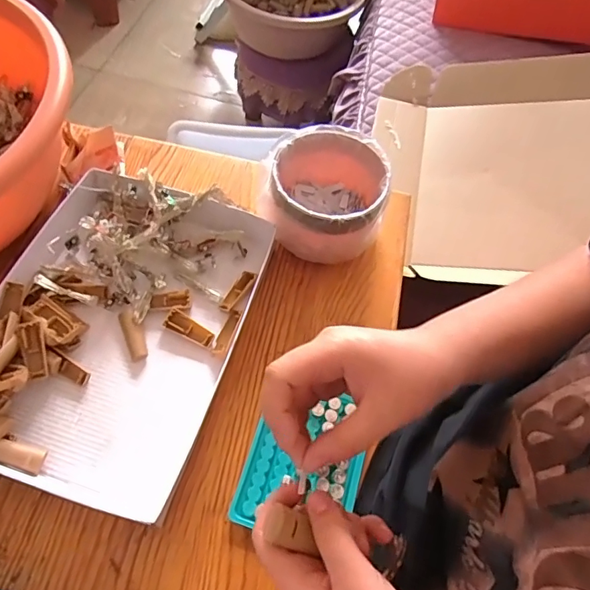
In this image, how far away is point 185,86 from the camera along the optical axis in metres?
1.427

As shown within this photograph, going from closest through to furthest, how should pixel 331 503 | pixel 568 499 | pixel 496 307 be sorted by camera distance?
pixel 568 499
pixel 331 503
pixel 496 307

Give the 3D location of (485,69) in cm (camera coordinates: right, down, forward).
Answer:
(29.6, -35.3, 76.6)

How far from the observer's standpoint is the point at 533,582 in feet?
0.804

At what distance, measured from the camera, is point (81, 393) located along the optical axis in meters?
0.423

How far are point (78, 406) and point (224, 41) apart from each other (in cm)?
143.0

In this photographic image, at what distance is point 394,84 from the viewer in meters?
0.780

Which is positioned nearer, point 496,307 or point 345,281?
point 496,307

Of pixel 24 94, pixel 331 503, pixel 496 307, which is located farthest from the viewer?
pixel 24 94

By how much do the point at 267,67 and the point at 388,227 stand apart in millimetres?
787

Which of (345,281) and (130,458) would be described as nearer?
(130,458)

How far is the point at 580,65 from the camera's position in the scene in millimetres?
718

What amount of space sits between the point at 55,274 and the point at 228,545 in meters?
0.291

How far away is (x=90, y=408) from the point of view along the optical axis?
1.376 feet

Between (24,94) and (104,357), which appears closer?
(104,357)

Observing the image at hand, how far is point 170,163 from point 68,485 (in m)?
0.364

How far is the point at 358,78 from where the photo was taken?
34.00 inches

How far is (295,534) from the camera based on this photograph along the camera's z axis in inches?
11.02

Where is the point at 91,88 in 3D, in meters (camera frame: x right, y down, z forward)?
(-0.593, -0.599, 1.370)

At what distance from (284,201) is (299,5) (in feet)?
2.778

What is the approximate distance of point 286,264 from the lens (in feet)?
1.673

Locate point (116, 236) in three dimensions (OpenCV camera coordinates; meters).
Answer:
(-0.173, -0.057, 0.456)

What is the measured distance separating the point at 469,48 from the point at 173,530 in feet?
3.055
